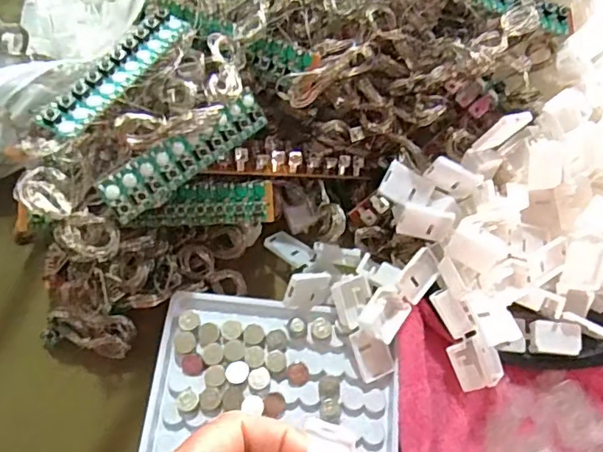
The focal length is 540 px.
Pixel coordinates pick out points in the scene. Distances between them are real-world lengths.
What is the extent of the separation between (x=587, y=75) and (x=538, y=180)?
0.230 ft

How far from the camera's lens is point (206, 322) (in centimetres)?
29.8

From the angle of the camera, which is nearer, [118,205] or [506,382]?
[118,205]

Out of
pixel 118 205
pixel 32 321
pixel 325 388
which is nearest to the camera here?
pixel 118 205

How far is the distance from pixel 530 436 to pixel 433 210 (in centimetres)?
13.6

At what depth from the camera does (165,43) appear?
0.281m

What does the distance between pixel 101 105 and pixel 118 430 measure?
171mm

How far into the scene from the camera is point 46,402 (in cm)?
29.7

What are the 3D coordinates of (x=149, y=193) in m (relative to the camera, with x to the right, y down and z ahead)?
(-0.071, -0.015, 0.254)

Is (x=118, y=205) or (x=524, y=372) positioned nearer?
(x=118, y=205)

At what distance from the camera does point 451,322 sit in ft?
0.936

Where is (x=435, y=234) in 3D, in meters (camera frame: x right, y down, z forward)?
(0.072, 0.005, 0.287)

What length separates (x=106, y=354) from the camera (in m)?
0.299

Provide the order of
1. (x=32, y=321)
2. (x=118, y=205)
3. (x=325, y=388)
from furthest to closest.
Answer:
1. (x=32, y=321)
2. (x=325, y=388)
3. (x=118, y=205)

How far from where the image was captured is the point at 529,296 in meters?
0.293

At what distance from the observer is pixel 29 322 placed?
315mm

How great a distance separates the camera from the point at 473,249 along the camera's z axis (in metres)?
0.274

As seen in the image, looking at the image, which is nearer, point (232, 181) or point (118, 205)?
point (118, 205)

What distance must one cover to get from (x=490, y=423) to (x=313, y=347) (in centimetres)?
10.6

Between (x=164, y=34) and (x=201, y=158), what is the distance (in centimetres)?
7.0

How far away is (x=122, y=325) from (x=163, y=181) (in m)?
0.091

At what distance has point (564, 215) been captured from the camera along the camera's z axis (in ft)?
0.955

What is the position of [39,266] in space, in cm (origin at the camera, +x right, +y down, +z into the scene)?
(-15.3, 2.3, 32.2)
